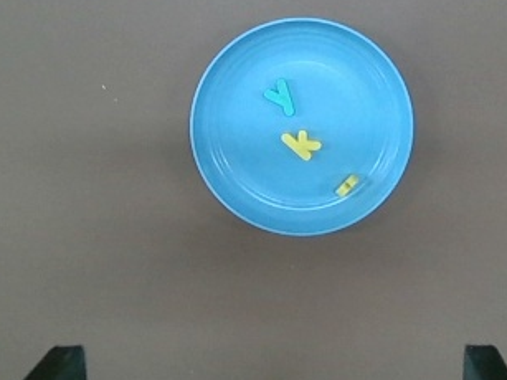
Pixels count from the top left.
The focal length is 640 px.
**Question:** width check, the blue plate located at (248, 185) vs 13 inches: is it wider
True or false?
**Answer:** false

